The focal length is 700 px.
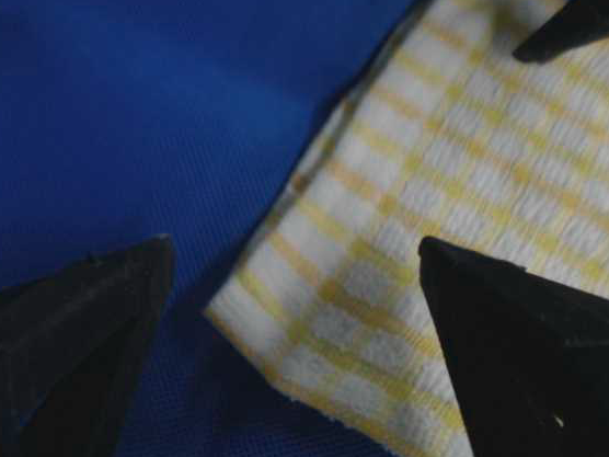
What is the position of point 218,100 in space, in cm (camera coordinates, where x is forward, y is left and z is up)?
(19.2, 2.4, 3.5)

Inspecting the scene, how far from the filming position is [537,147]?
19.0 cm

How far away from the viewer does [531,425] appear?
0.13 metres

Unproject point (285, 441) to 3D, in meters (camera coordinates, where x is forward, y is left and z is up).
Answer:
(0.165, 0.005, -0.050)

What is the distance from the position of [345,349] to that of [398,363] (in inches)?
0.51

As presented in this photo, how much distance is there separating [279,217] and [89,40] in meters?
0.08

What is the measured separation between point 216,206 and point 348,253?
0.121 ft

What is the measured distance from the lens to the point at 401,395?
16.5cm

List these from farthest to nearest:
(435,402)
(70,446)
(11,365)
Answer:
(435,402) > (70,446) > (11,365)

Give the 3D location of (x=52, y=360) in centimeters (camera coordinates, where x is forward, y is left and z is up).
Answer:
(10.0, 3.7, -1.9)

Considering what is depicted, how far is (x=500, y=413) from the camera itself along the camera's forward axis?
129 millimetres

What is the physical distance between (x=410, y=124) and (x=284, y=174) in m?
0.04

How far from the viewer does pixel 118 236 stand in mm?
179

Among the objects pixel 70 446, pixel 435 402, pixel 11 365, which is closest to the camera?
pixel 11 365

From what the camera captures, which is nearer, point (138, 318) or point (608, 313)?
point (608, 313)

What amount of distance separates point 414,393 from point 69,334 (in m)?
0.09

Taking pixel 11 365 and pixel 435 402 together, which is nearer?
pixel 11 365

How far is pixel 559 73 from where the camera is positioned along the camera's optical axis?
197 mm

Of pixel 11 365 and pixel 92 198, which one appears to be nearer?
pixel 11 365

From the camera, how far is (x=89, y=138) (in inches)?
7.35

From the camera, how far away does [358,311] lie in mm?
172

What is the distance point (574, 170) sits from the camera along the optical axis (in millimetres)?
188
